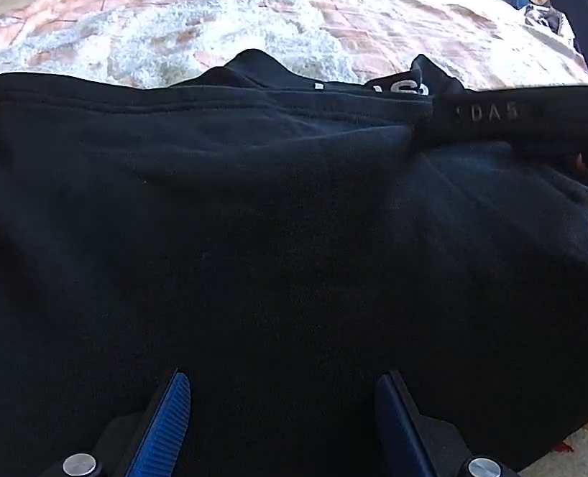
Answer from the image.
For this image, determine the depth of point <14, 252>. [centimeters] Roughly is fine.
12 cm

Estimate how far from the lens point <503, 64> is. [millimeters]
407 mm

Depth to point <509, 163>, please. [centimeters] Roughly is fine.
22 cm

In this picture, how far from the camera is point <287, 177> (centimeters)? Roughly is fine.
17 cm

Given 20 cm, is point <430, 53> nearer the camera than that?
No

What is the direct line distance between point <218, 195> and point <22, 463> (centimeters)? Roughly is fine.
11 cm

